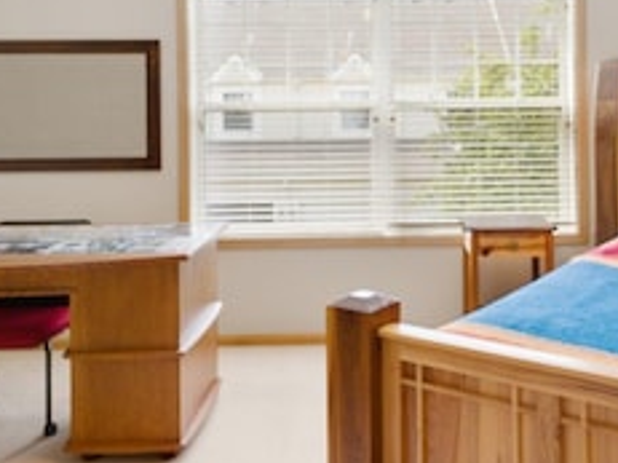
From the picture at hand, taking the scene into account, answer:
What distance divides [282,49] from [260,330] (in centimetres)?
158

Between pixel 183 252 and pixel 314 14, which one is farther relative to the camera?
pixel 314 14

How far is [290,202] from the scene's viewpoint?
4152mm

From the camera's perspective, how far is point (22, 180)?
4207 millimetres

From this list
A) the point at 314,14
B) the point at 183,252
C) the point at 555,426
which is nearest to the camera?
the point at 555,426

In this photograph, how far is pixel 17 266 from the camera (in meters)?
2.85

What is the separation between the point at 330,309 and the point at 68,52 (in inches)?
107

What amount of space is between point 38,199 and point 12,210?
16cm

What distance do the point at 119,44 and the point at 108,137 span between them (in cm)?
53

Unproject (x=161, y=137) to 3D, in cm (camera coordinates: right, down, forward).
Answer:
(-81, -55, 411)

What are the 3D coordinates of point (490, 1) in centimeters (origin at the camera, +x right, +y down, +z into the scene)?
(104, -131, 382)

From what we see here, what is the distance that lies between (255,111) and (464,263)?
144cm

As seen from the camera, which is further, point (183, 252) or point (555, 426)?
point (183, 252)

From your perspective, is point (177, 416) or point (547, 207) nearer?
point (177, 416)

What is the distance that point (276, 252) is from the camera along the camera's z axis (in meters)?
4.15

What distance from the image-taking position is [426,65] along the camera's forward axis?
3.93 m

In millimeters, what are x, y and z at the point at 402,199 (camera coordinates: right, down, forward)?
(548, -200, 4079)

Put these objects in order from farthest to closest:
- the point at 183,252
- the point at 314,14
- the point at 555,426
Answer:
the point at 314,14, the point at 183,252, the point at 555,426

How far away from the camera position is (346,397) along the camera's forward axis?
6.66 feet

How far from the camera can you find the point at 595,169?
3691 mm

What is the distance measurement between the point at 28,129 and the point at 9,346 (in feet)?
4.94

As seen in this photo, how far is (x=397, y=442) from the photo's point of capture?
79.4 inches

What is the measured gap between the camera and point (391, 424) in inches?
79.5
